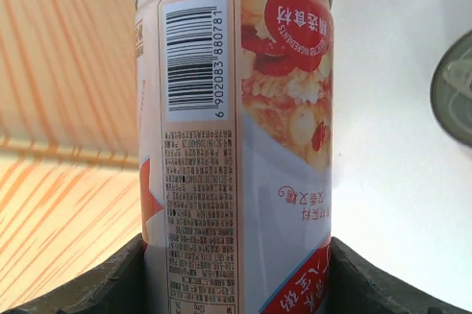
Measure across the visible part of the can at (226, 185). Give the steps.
Actual size ≈ 5.5 cm
Endpoints: (140, 185), (330, 185)
Size in pixels = 330 - 140 = 190 px
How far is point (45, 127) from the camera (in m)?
0.163
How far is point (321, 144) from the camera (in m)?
0.105
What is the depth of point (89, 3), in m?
0.208
